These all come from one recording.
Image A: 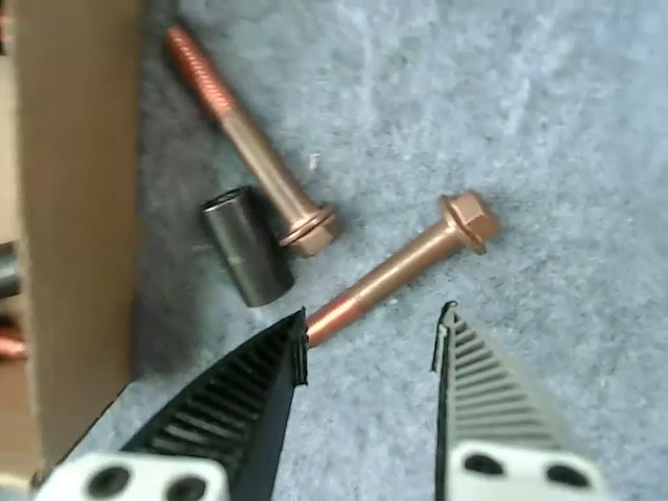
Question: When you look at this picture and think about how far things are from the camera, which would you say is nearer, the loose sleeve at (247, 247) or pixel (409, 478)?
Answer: loose sleeve at (247, 247)

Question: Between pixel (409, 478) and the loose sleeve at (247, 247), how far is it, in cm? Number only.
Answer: 11.2

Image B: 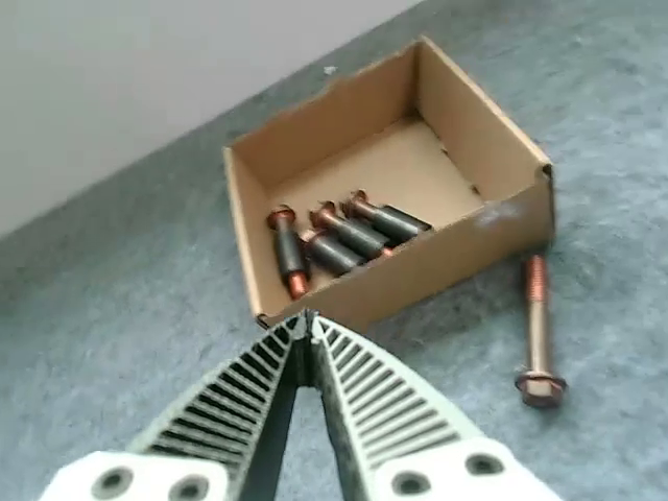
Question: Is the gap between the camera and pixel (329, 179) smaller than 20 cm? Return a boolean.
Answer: false

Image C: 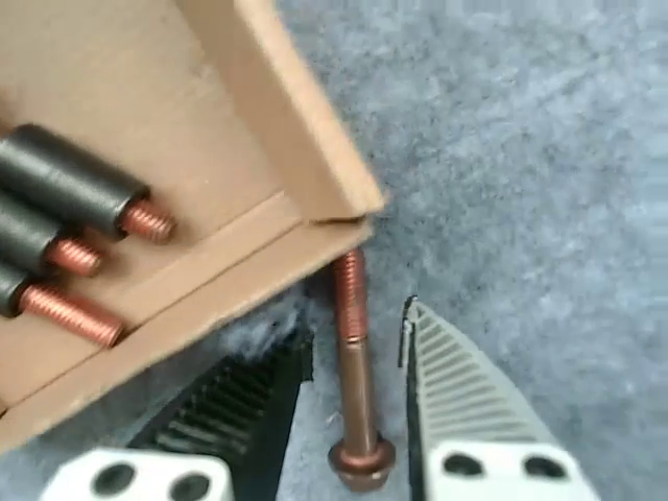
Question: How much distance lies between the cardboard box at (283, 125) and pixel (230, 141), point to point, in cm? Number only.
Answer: 4.2

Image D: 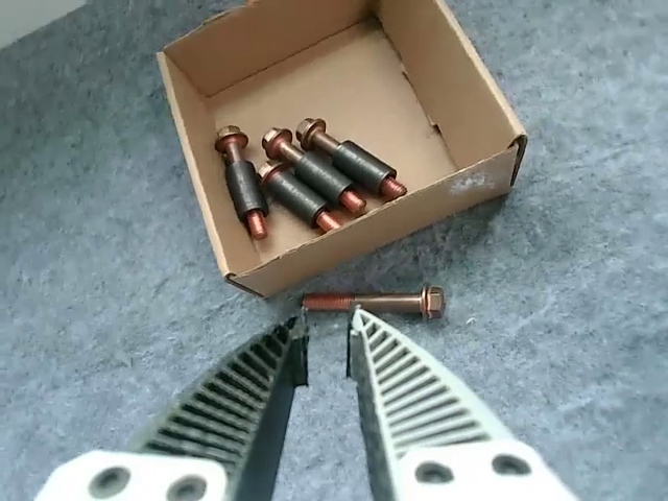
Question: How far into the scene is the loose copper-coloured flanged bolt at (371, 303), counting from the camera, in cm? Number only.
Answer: 24.7

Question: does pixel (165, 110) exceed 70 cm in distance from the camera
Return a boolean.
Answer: false

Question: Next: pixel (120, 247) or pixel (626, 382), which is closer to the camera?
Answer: pixel (626, 382)

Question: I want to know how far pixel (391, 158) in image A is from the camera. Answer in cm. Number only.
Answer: 13.8

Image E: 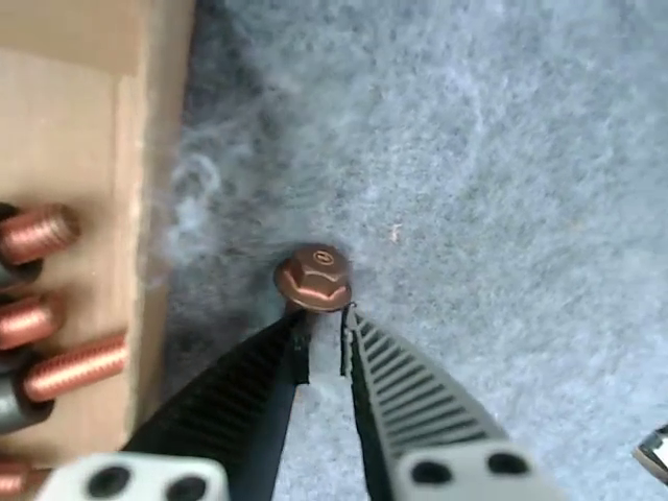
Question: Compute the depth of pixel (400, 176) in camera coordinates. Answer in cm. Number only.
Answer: 11.0

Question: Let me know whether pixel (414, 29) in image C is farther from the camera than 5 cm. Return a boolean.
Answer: true

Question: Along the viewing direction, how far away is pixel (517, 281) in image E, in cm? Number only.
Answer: 14.0

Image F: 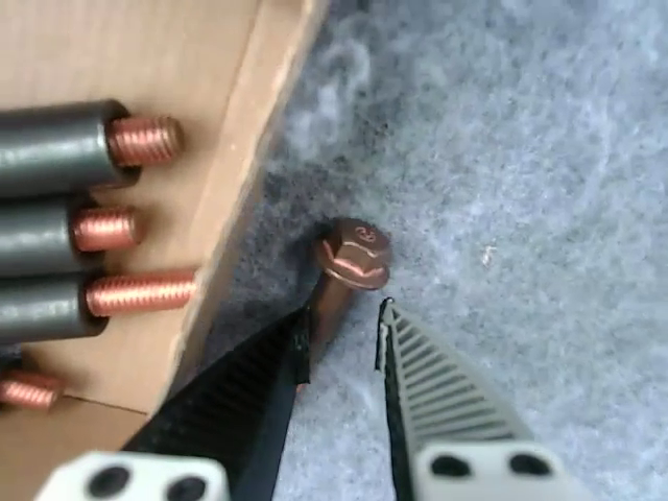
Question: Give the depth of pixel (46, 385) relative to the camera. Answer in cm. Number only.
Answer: 12.6

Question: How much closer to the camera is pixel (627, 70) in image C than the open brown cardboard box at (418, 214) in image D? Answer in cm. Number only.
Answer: 12.0

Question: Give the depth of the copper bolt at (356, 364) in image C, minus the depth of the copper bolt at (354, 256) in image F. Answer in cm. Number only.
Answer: 3.1

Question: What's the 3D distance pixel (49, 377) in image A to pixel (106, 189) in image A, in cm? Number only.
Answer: 5.4

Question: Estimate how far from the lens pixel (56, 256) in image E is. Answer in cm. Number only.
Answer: 10.3

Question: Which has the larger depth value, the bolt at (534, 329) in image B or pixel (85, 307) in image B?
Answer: pixel (85, 307) in image B

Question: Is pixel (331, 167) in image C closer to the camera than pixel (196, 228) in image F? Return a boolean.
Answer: true

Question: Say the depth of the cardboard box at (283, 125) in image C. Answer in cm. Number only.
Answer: 9.1

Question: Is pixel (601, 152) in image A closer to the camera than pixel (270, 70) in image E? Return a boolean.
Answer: false

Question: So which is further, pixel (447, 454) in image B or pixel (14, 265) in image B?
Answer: pixel (14, 265) in image B

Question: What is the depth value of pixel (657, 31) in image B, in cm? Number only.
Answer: 29.7

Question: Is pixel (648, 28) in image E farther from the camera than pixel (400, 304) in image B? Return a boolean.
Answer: false

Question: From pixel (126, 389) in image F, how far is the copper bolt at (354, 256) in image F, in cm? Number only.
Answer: 8.0

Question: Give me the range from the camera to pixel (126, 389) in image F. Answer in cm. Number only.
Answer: 13.4

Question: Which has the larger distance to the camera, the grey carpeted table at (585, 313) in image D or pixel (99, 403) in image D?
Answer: pixel (99, 403) in image D

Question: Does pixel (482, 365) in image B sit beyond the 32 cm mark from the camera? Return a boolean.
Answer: false

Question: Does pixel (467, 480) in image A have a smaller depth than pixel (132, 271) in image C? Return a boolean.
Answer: true

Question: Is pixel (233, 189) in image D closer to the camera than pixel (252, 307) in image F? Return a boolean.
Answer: false

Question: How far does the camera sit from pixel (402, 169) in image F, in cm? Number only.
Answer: 10.9

